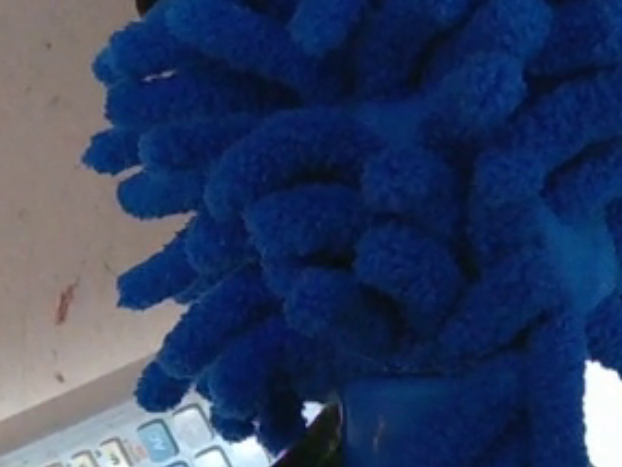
range to pixel (210, 339): 11.8 cm
range to pixel (369, 116): 10.3 cm
range to pixel (88, 339): 24.9 cm
range to pixel (289, 86): 11.1 cm
range to pixel (108, 273): 24.6 cm
range to pixel (175, 389): 13.0 cm
